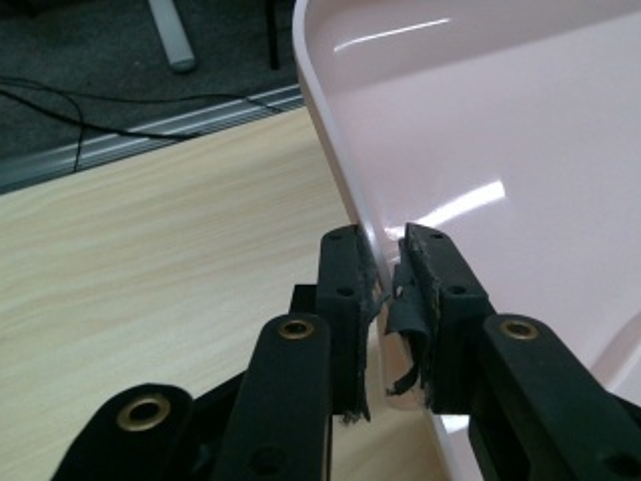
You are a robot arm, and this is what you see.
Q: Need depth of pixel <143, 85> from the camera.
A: about 1208 millimeters
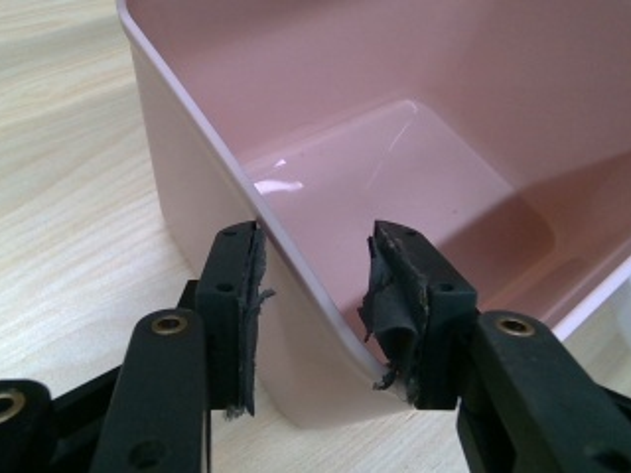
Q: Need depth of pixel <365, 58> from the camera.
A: about 255 millimeters
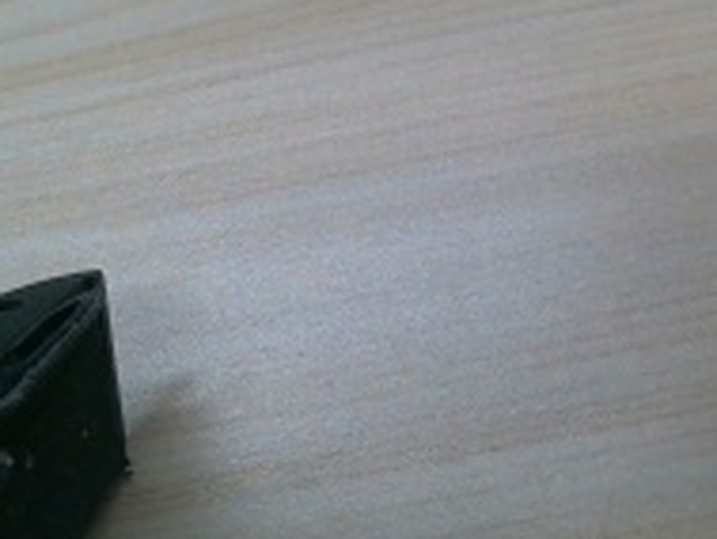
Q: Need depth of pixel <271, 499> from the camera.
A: about 97 millimeters
